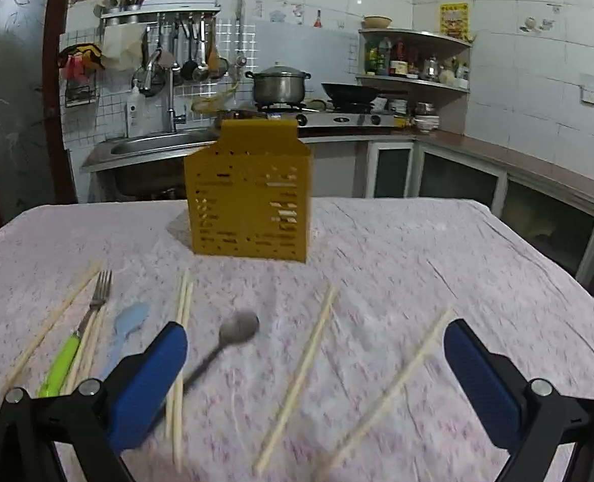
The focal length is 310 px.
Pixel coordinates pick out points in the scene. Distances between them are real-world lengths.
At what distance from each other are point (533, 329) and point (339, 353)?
0.694 feet

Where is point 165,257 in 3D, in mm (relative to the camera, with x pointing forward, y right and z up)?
(380, -172, -23)

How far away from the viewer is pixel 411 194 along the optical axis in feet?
5.232

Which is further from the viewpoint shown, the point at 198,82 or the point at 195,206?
the point at 198,82

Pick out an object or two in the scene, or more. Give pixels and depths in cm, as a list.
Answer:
- yellow bin [250, 200]: 35.9 cm

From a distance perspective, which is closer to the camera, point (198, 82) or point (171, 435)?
point (171, 435)

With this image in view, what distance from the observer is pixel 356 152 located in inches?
55.88

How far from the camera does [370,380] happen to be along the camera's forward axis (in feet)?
0.739

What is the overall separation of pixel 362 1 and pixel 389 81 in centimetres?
59.3

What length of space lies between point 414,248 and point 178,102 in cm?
138.1

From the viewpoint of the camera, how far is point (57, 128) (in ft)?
3.669

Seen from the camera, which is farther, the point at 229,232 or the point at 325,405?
the point at 229,232

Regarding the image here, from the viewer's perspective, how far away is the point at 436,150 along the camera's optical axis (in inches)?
54.64

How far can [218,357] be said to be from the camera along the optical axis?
0.246 m

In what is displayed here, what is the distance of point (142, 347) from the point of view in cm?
24.7

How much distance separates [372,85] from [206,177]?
1.868m

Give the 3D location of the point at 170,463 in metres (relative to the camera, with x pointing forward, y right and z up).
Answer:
(0.154, -0.086, -0.147)

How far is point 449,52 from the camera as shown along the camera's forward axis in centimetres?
158.0
